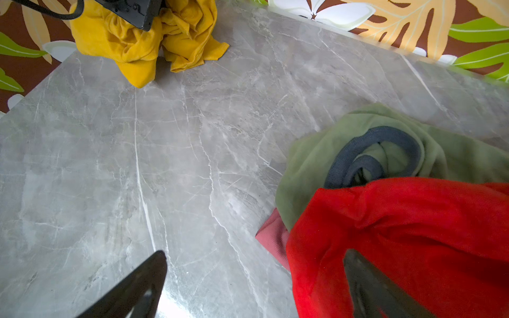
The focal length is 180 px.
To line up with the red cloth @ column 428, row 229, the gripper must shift right.
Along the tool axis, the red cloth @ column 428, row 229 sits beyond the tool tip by 24mm.
